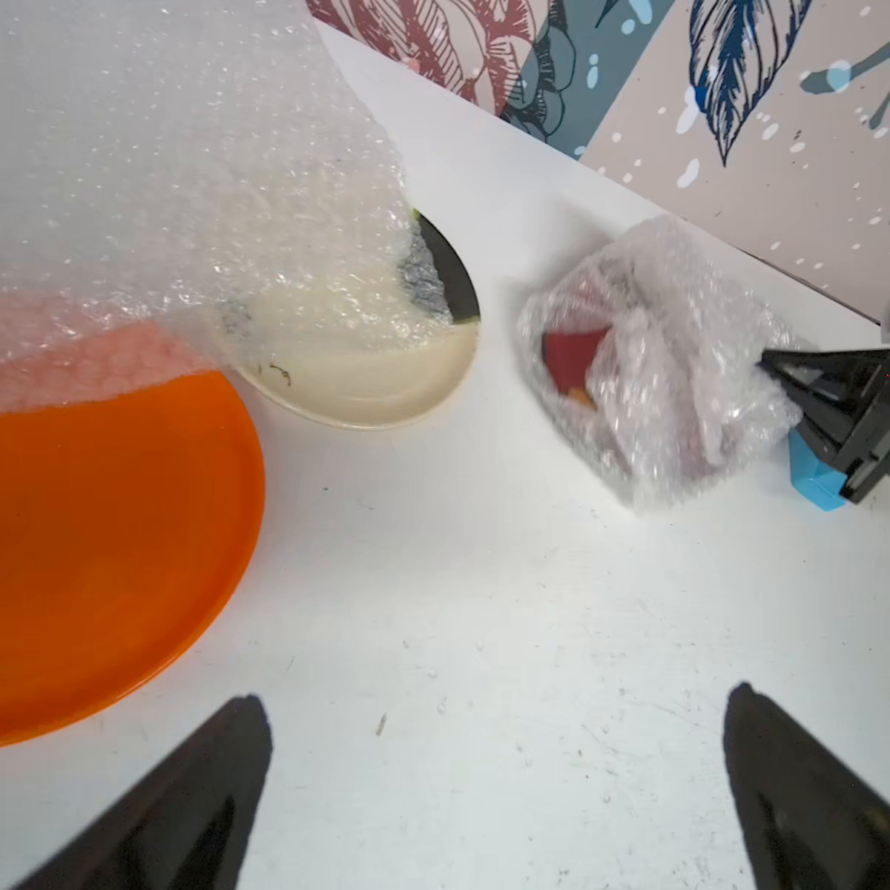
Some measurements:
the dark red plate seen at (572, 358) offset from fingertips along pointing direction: 10 inches.
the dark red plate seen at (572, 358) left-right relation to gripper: Right.
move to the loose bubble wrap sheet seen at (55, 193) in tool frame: Left: 7 inches, up: 3 inches, forward: 6 inches.
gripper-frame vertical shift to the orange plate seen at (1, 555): Down: 1 inch.
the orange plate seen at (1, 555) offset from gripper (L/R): Left: 7 inches.
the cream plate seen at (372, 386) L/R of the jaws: Left.
